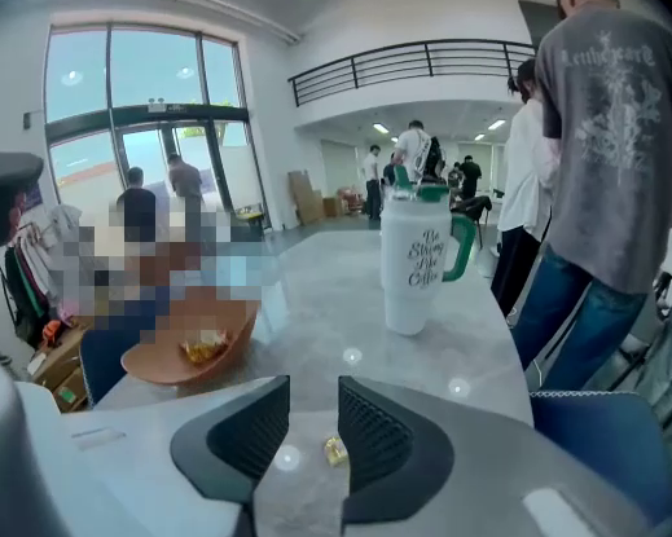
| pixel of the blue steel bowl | no blue steel bowl visible |
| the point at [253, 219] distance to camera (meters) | 3.44 |
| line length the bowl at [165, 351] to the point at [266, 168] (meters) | 4.18 |
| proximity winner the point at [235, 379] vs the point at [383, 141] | point at [235, 379] |
